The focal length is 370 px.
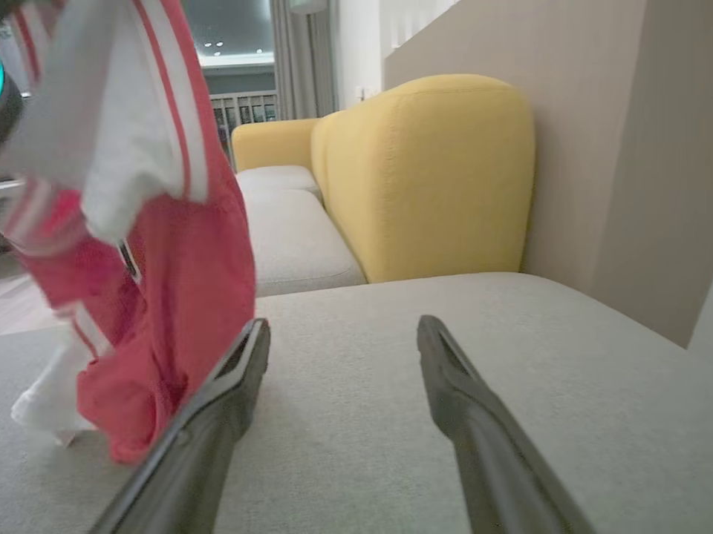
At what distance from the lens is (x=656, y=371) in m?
0.354

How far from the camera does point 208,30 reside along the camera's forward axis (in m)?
3.643

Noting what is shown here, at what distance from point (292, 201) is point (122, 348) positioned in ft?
3.921

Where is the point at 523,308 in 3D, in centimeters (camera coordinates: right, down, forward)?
(21.3, 5.3, 47.7)

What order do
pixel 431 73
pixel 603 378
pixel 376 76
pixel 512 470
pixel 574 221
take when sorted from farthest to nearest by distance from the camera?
pixel 376 76, pixel 431 73, pixel 574 221, pixel 603 378, pixel 512 470

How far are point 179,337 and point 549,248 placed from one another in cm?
67.7

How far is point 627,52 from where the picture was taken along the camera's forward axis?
52.2cm

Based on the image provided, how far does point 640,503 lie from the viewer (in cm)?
22.9

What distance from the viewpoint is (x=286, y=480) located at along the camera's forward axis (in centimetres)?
24.6

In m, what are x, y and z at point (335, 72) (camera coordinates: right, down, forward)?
(-0.204, -1.826, 3.574)

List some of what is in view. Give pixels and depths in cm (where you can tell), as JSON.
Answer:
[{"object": "garment", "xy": [158, 245]}, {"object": "yellow backrest cushion", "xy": [425, 170], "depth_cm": 67.5}]

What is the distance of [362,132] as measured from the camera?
2.641ft

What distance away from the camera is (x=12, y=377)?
365 mm

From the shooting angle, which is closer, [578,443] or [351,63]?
[578,443]

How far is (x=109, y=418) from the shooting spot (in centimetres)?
23.8

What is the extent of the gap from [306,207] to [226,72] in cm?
322.8

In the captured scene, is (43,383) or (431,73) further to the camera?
(431,73)

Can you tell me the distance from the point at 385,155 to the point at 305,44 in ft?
11.414
